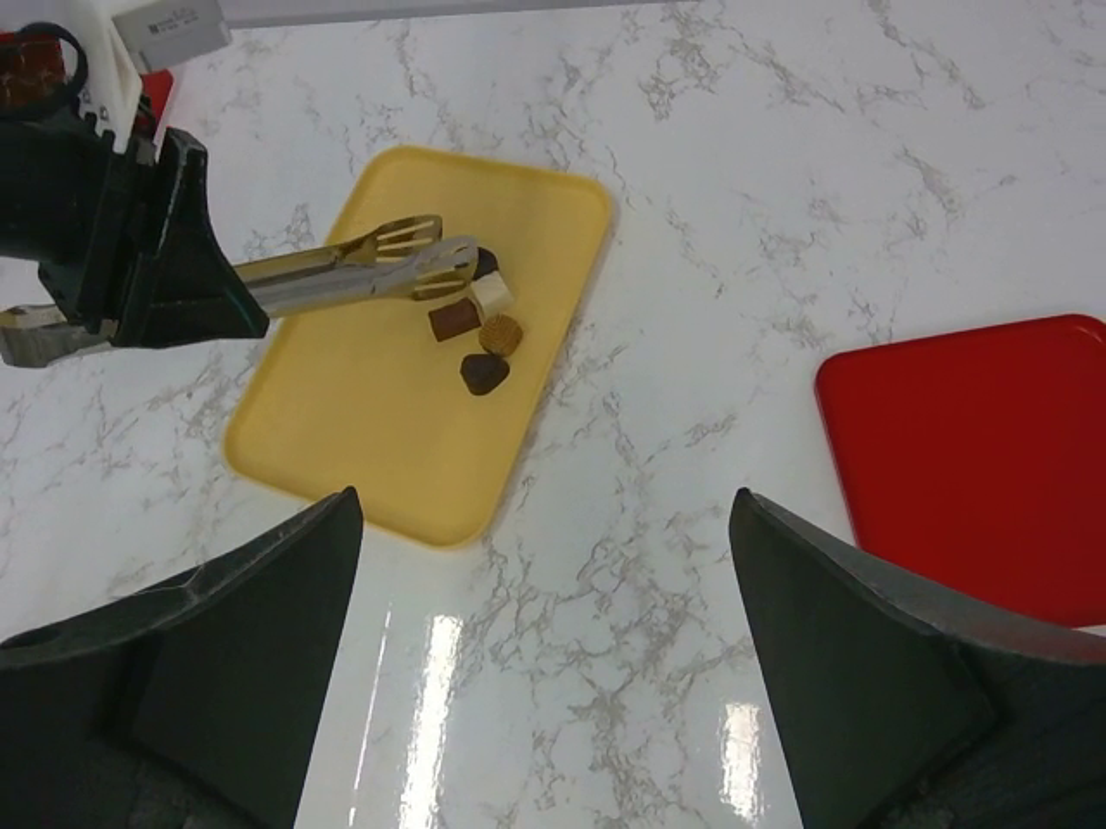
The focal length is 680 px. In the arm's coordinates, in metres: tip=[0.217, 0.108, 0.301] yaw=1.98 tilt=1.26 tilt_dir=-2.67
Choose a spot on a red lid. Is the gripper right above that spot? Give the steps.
Red lid: pixel (970, 432)
Spot straight below the gripper: (633, 626)
Gap right in the picture: about 0.214 m
Gap up in the picture: about 0.108 m
Picture right, in the arm's axes = (cos(yaw), sin(yaw)) = (cos(1.98), sin(1.98)) = (-0.398, 0.917)
Picture up, in the arm's axes = (-sin(yaw), cos(yaw)) = (-0.917, -0.398)
Move = gap right * picture right + gap up * picture up = 0.214 * (-0.398, 0.917) + 0.108 * (-0.917, -0.398) = (-0.184, 0.153) m
Target = tip + move = (0.217, 0.108) + (-0.184, 0.153) = (0.033, 0.261) m
Length of the move = sqrt((-0.184)^2 + 0.153^2) = 0.239 m
Lined up (within 0.02 m)? 0.239 >= 0.02, so no
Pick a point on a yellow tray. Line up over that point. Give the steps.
Yellow tray: pixel (358, 401)
Spot straight below the gripper: (633, 626)
Gap right in the picture: about -0.194 m
Gap up in the picture: about 0.164 m
Picture right, in the arm's axes = (cos(yaw), sin(yaw)) = (cos(1.98), sin(1.98)) = (-0.398, 0.917)
Picture up, in the arm's axes = (-sin(yaw), cos(yaw)) = (-0.917, -0.398)
Move = gap right * picture right + gap up * picture up = -0.194 * (-0.398, 0.917) + 0.164 * (-0.917, -0.398) = (-0.073, -0.243) m
Target = tip + move = (0.217, 0.108) + (-0.073, -0.243) = (0.144, -0.135) m
Length of the move = sqrt((-0.073)^2 + (-0.243)^2) = 0.254 m
Lined up already (within 0.02 m)? 0.254 >= 0.02, so no
